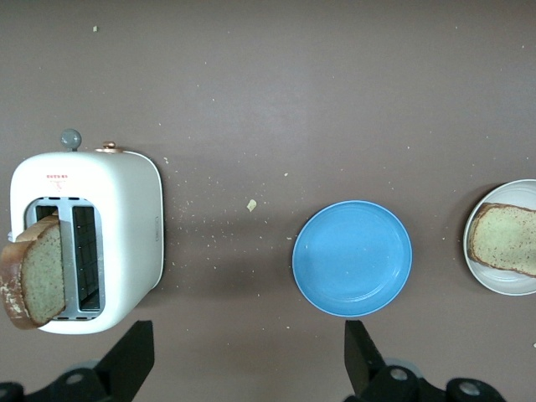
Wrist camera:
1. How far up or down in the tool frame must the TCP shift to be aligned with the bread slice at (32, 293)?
down 1.7in
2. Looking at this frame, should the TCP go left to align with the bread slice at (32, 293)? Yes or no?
yes
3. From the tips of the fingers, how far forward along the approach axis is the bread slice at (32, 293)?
around 6.2in
